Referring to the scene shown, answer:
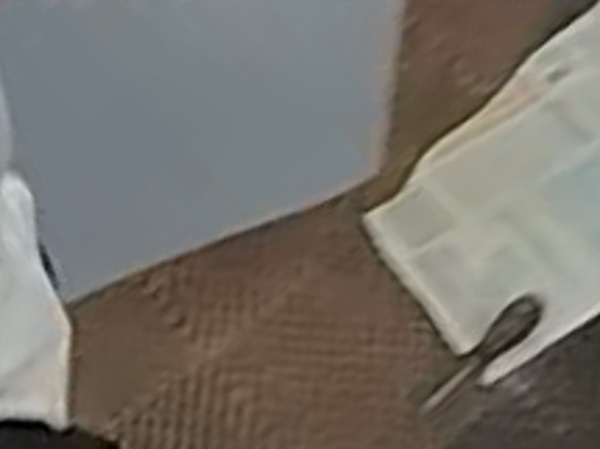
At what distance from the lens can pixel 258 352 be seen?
154.2 centimetres

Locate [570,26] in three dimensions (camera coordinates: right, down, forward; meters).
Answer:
(0.286, -0.209, 1.740)

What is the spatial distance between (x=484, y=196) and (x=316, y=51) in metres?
0.565

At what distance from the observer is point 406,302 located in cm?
158.7

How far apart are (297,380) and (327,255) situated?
13.0 cm

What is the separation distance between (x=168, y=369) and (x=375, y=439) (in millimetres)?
199

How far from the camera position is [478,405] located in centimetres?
154.8

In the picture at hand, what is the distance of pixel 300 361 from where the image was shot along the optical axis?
5.067 ft

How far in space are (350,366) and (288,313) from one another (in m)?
0.076

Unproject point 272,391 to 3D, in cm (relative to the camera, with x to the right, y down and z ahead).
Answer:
(-2.6, 15.3, 152.9)

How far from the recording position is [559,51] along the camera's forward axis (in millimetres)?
1722

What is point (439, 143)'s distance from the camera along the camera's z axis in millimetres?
1640

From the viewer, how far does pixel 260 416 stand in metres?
1.519

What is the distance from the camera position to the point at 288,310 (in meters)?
1.564

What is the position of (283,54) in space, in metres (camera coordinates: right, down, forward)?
(-0.011, -0.112, 1.079)

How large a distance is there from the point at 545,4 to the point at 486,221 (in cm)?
31.1

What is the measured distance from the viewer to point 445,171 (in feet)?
5.354

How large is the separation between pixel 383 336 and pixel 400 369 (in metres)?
0.036
